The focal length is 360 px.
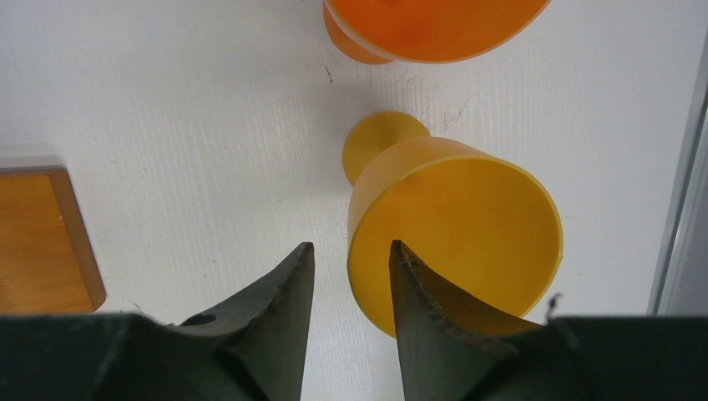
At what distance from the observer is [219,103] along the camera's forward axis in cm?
26.9

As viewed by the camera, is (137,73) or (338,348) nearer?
(137,73)

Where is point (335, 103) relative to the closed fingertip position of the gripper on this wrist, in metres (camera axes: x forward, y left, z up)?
(0.125, 0.014, 0.094)

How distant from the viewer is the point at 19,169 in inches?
10.80

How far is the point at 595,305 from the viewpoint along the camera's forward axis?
0.36 m

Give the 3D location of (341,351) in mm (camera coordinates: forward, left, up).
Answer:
(354, 13, -145)

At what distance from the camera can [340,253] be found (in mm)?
318

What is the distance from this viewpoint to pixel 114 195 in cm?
28.7

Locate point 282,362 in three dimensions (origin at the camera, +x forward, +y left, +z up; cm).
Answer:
(8.2, 1.7, -3.6)

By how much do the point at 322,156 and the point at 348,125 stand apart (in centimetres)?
3.2

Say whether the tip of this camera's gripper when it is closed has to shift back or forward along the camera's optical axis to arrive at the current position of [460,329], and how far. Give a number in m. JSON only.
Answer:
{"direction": "back", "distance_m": 0.089}

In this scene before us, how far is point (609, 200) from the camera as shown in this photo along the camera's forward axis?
1.044ft

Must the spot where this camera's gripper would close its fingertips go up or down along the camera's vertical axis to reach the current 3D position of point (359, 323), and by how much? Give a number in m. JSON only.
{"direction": "down", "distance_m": 0.097}

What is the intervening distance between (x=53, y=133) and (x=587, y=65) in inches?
16.17

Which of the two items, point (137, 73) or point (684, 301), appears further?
point (684, 301)

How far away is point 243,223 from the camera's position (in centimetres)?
30.2

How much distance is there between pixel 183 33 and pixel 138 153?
97 millimetres

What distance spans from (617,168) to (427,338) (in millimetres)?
322

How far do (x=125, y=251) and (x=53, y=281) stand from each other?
5.5cm

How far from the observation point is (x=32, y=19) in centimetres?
24.3

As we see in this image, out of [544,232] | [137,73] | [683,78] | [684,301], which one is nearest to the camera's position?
[544,232]

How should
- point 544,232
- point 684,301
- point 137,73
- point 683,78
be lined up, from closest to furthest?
point 544,232 → point 137,73 → point 683,78 → point 684,301

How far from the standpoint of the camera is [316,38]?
0.848 ft

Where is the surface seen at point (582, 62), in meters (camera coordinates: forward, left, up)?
(0.277, -0.176, 0.109)

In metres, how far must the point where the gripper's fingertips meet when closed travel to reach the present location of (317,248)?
0.17

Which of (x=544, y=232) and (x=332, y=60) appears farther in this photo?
(x=332, y=60)
